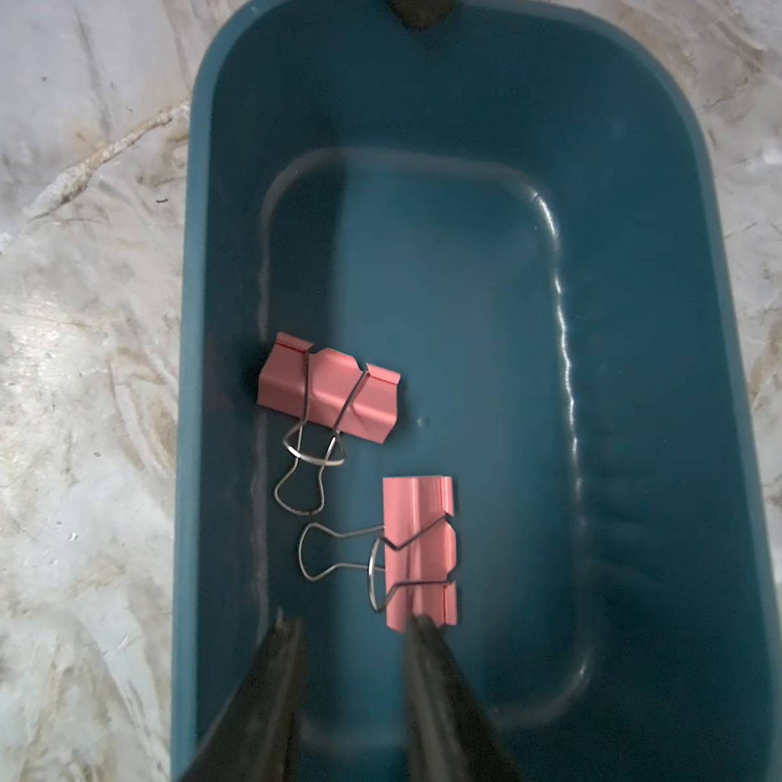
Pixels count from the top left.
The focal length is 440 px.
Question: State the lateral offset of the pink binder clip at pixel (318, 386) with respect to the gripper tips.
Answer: For the pink binder clip at pixel (318, 386): 0.6 in to the left.

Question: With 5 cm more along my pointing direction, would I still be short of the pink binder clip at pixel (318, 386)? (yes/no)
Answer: Yes.

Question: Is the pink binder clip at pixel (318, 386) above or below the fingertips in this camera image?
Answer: In the camera image, the pink binder clip at pixel (318, 386) is above the fingertips.

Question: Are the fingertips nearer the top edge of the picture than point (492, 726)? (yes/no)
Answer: Yes.

